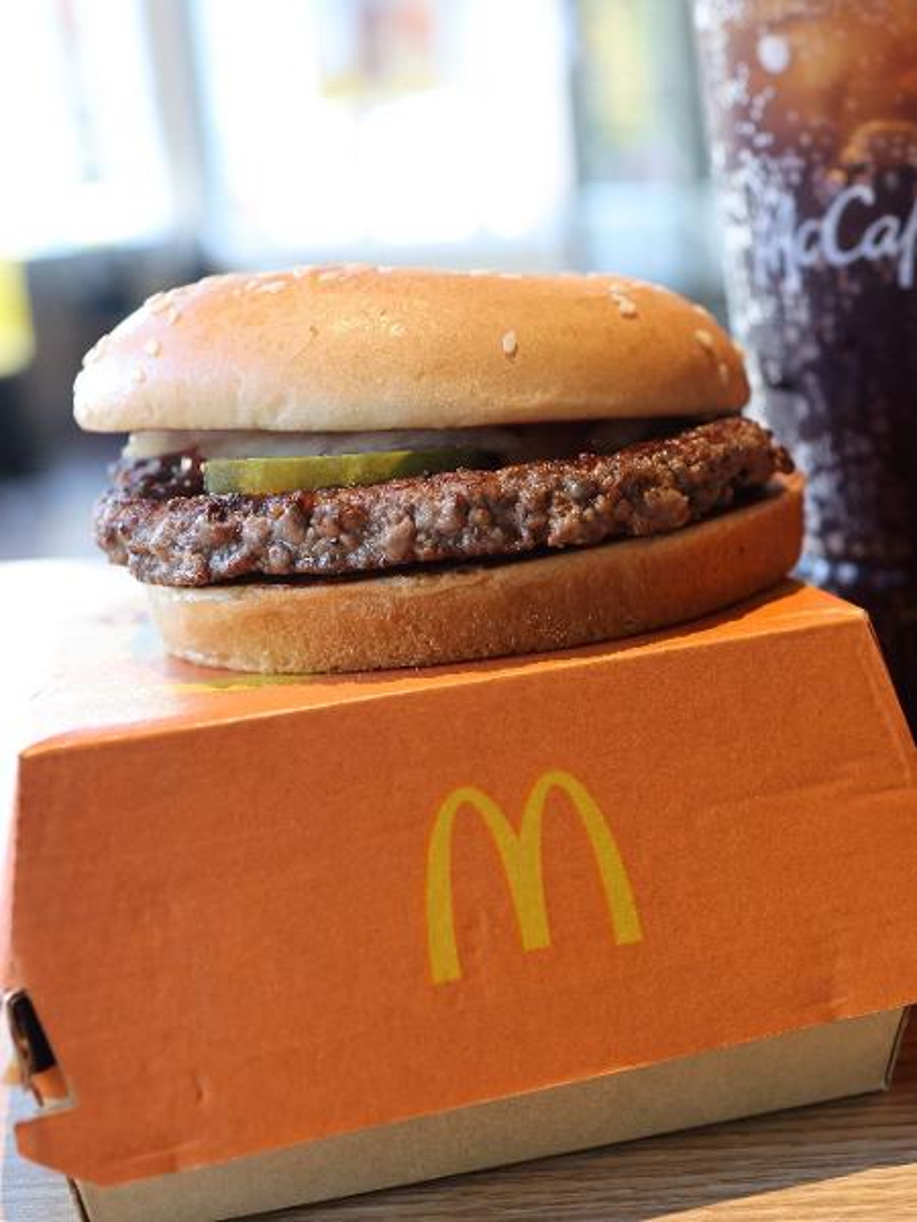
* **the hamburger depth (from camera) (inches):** 12.6
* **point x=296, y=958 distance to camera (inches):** 11.4
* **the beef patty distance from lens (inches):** 12.2
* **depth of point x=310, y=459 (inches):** 12.7
